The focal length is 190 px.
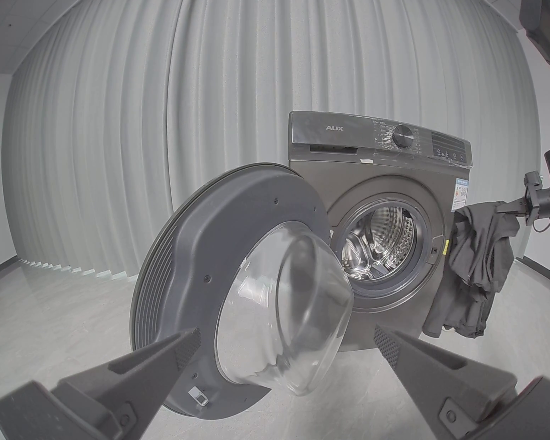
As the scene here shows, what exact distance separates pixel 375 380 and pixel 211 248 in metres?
0.774

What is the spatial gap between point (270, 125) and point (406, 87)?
868 millimetres

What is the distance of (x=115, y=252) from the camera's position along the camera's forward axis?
1.109m

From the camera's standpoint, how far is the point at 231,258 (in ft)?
0.627

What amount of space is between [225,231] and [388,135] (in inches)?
18.89

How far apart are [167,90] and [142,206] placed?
693 millimetres

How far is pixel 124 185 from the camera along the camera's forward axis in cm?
97.0

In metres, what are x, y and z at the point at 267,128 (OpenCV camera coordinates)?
(-0.044, -0.482, 0.926)

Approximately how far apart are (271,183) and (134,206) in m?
1.167

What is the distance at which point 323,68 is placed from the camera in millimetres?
828

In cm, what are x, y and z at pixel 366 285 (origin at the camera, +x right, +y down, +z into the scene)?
(32.5, 23.0, 58.2)

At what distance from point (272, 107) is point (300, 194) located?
80.2 centimetres

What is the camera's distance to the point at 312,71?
812 mm

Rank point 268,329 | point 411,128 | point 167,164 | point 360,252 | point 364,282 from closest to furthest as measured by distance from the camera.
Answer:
point 268,329, point 411,128, point 364,282, point 360,252, point 167,164

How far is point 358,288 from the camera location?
21.40 inches

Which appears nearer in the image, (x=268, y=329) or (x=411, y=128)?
(x=268, y=329)

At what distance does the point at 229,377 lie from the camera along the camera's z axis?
7.83 inches

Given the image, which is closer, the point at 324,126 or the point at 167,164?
the point at 324,126

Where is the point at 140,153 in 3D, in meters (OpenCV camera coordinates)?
(-0.785, -0.398, 0.917)

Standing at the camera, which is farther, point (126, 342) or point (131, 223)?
point (131, 223)

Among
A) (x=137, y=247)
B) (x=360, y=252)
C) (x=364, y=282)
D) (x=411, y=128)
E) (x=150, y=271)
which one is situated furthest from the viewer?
(x=137, y=247)

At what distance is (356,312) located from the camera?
55.6 cm

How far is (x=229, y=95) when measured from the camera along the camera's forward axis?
0.864 meters
